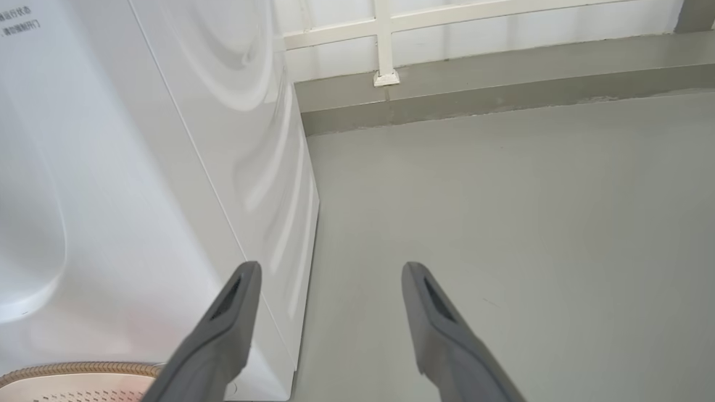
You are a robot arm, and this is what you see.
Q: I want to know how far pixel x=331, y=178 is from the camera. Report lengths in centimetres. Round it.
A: 82 centimetres
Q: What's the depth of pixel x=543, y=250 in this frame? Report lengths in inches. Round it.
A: 23 inches
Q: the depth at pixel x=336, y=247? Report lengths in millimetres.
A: 652 millimetres
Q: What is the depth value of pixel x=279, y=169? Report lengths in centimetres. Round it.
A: 46 centimetres
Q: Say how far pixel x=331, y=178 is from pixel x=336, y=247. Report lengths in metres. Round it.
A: 0.22 metres
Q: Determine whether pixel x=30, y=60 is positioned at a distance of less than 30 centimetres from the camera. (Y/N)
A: Y
